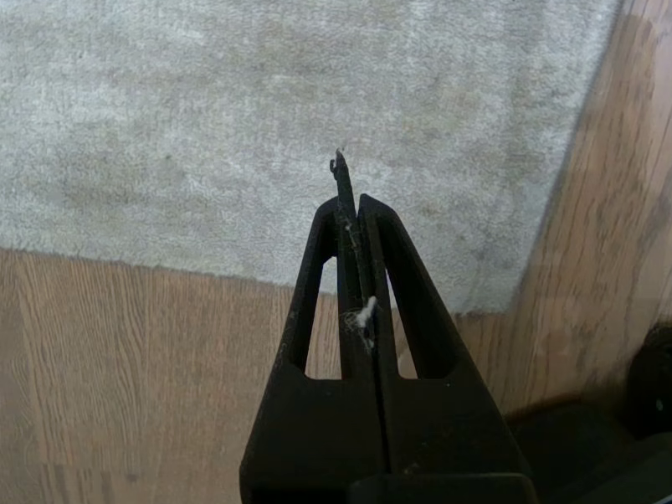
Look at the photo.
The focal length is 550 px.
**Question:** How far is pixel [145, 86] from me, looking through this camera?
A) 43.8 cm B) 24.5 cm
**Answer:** A

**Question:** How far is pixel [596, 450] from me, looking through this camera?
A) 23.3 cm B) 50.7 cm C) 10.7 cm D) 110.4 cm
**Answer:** B

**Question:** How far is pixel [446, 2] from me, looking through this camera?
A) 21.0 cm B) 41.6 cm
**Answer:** B

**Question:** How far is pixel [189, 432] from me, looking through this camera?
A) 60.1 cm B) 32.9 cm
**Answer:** A

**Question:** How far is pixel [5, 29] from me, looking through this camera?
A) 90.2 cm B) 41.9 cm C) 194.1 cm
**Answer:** B

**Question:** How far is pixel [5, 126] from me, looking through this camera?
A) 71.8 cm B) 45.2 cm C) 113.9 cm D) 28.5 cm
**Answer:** B

